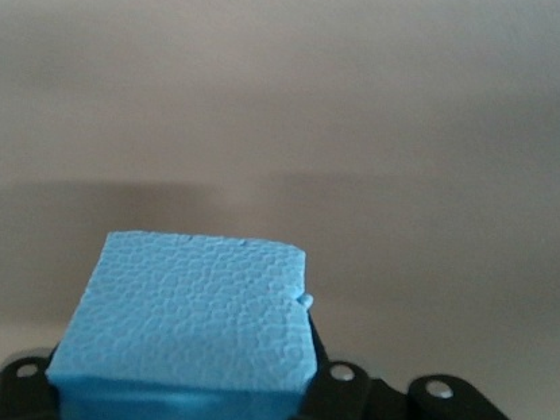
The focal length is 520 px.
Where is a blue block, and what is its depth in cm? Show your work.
Position in the image: (182, 363)
Opposite edges: (57, 349), (313, 349)
Size in pixels = 313 − 57 = 256 px
Real size ≈ 5.7 cm
Depth = focal length × real size ÷ size in pixels = 520 × 5.7 ÷ 256 = 11.6 cm
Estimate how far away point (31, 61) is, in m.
0.195
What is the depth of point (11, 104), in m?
0.200
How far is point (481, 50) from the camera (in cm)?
20.0
